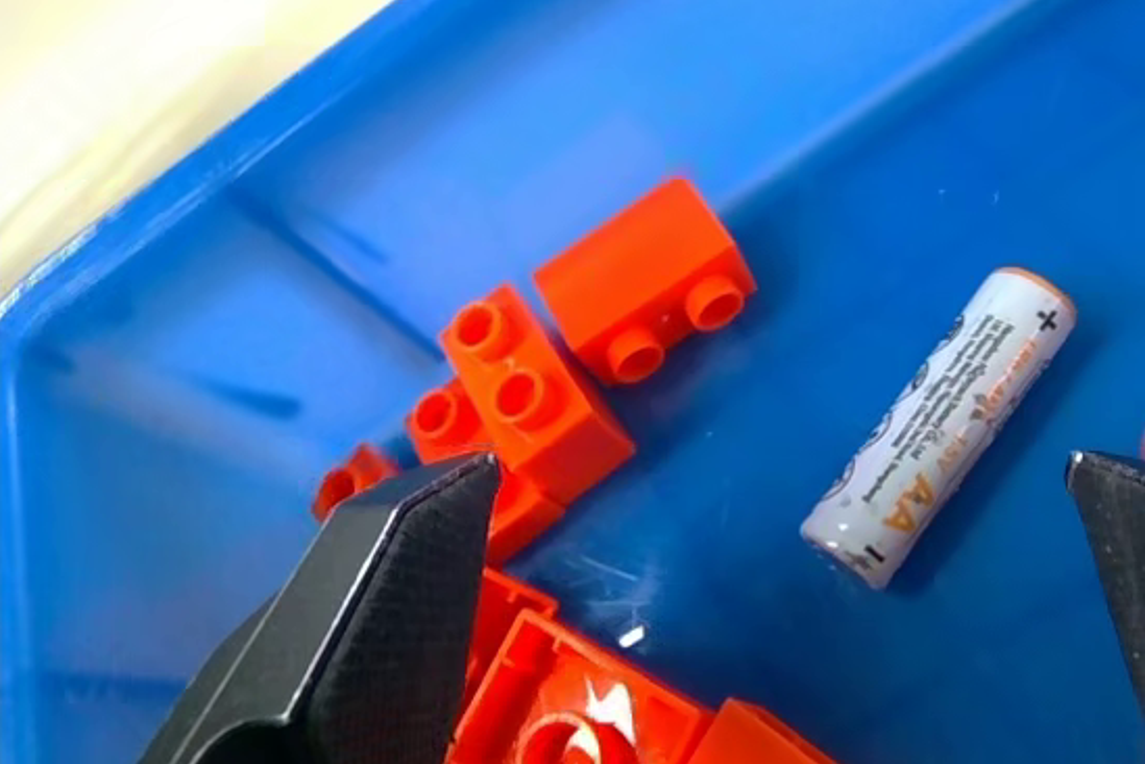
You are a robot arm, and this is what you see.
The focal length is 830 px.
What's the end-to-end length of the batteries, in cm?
Roughly 5.6 cm
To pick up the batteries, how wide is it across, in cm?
Roughly 1.5 cm
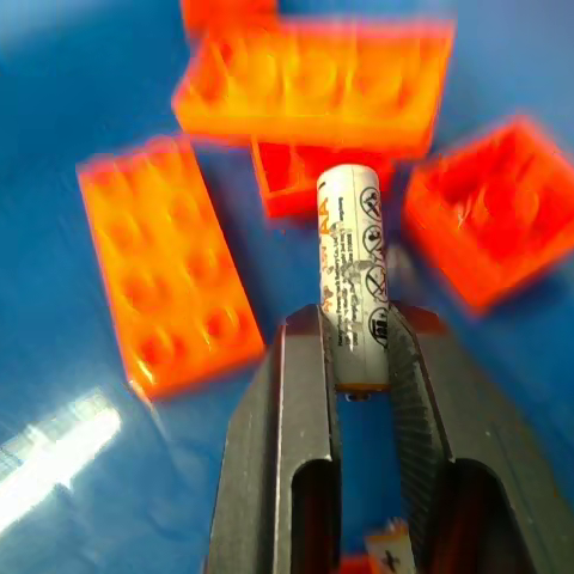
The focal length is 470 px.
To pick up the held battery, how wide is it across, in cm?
Roughly 1.4 cm
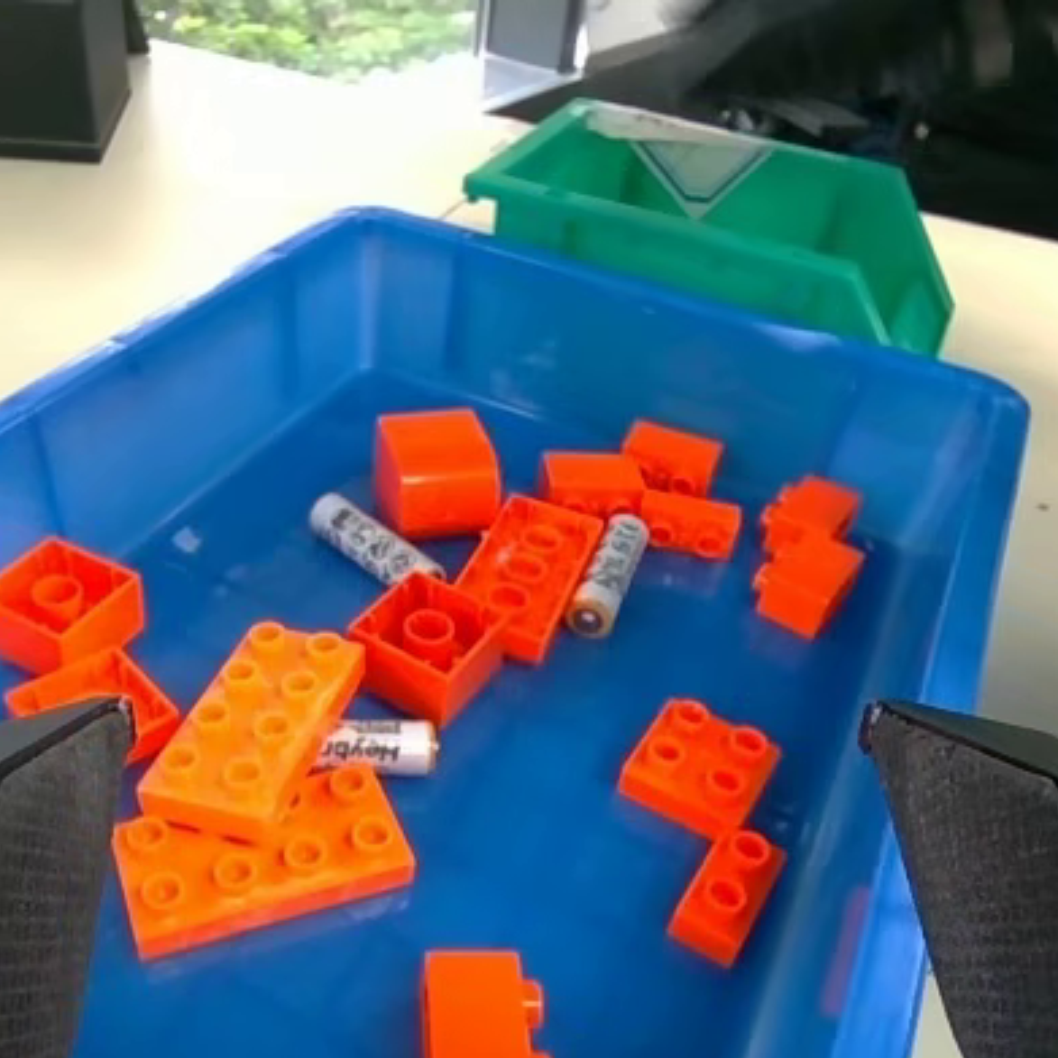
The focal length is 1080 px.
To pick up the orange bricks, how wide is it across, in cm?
Roughly 2.9 cm
